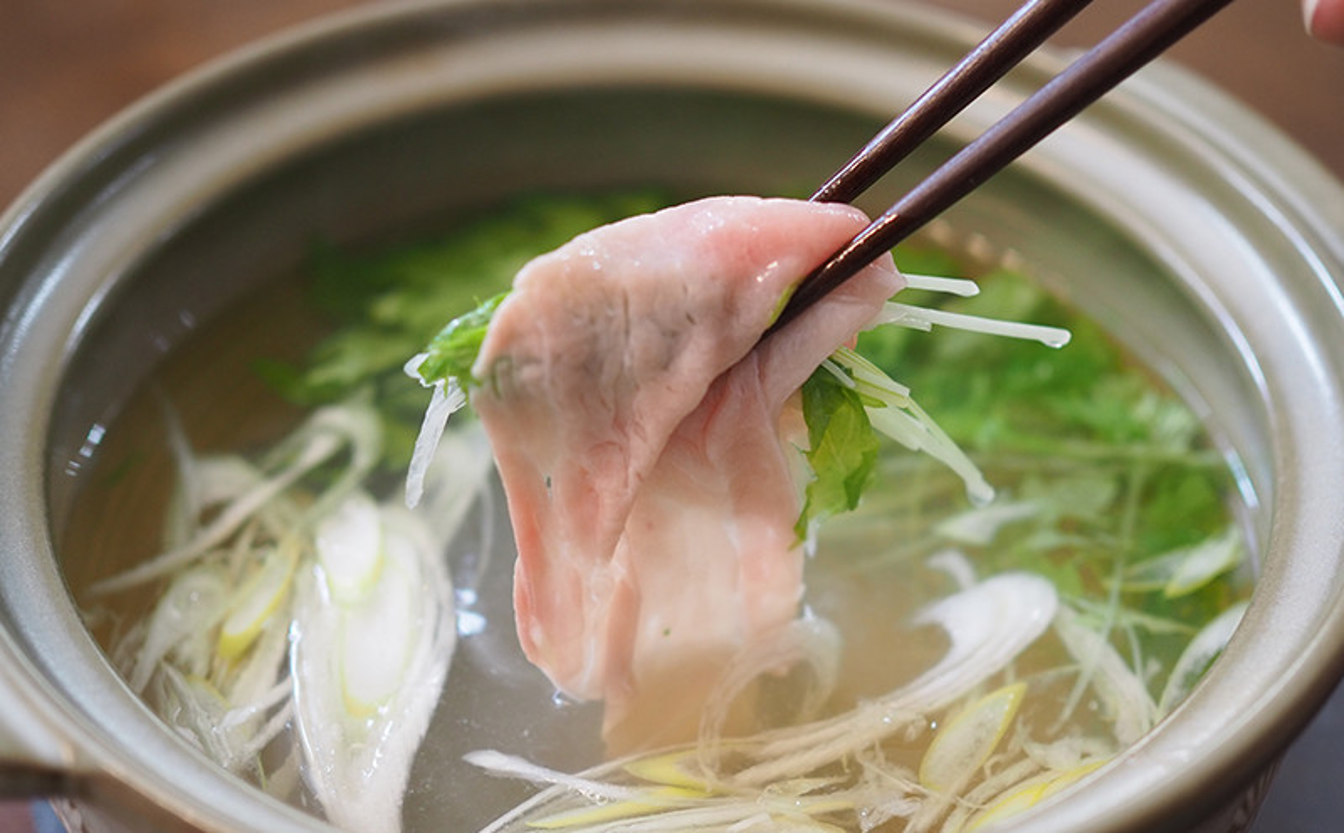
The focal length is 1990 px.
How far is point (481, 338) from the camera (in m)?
0.318
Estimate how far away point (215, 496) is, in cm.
41.0
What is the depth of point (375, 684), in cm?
37.3
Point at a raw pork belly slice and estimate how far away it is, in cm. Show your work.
Pixel: (659, 444)
Edges: (609, 746), (709, 202)
Span in pixels = √((709 - 609)² + (746 - 202)²) = 553 px
Real span ≈ 9.4 cm
Distance from the camera = focal length × real span / span in pixels = 1990 × 9.4 / 553 = 33.8 cm
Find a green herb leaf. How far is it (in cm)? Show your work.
Pixel: (835, 449)
Edges: (832, 514), (837, 378)
Span in pixels = √((837 - 832)² + (514 - 378)²) = 136 px
Real span ≈ 2.3 cm
Distance from the camera = focal length × real span / span in pixels = 1990 × 2.3 / 136 = 33.7 cm
